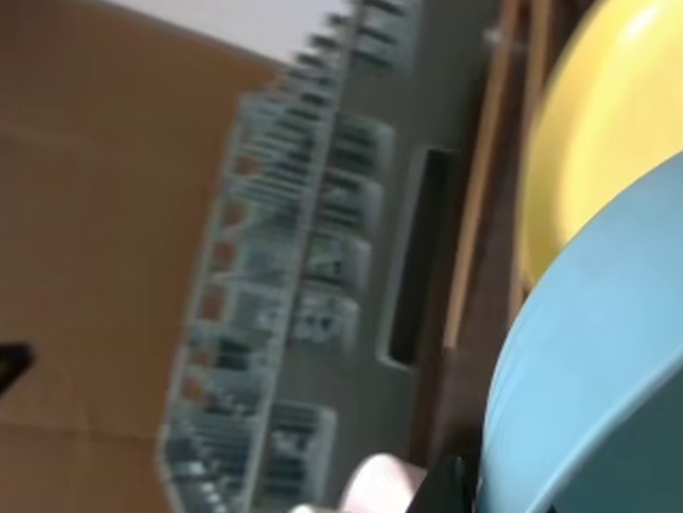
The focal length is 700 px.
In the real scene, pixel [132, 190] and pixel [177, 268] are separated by five inches, point to point.
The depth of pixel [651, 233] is three inches.
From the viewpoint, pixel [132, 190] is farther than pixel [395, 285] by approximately twenty-four inches.
